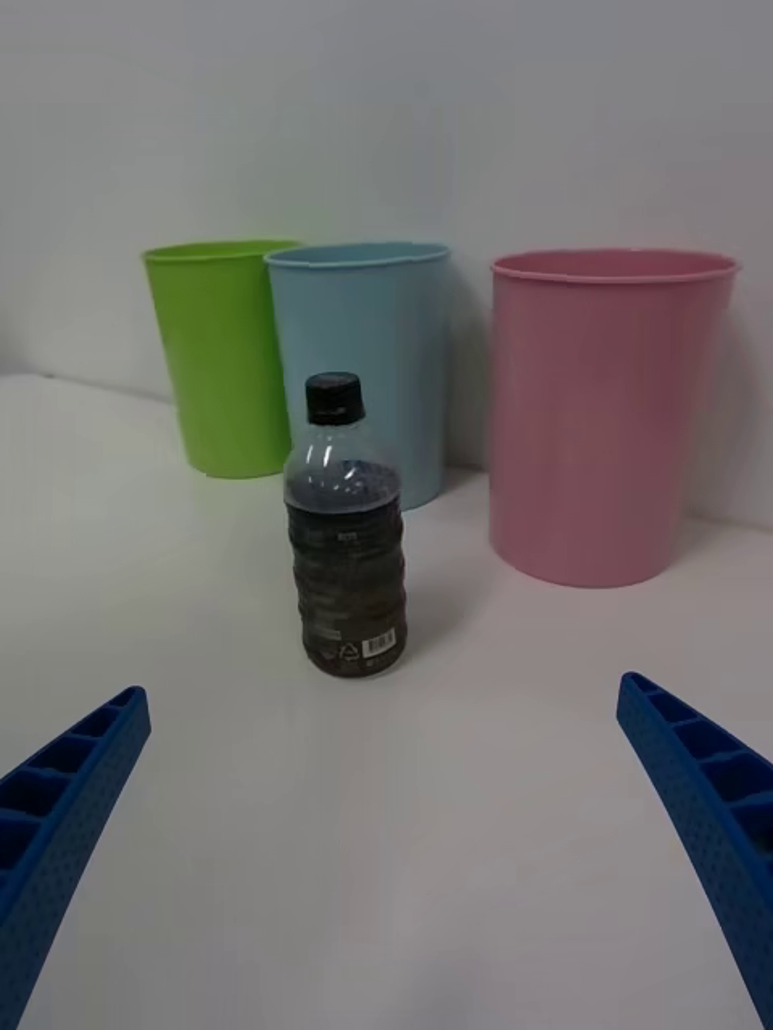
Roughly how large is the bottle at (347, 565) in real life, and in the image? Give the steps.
True size ~ 18.5 cm
Edge pixels: (333, 373), (356, 676)
Size in the image = sqrt((356 - 333)**2 + (676 - 373)**2) = 304 px
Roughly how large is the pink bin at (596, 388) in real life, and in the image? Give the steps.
True size ~ 26.4 cm
Edge pixels: (612, 585), (615, 250)
Size in the image = sqrt((615 - 612)**2 + (585 - 250)**2) = 335 px
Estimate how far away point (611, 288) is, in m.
0.374
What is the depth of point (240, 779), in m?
0.337
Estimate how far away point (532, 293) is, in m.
0.402
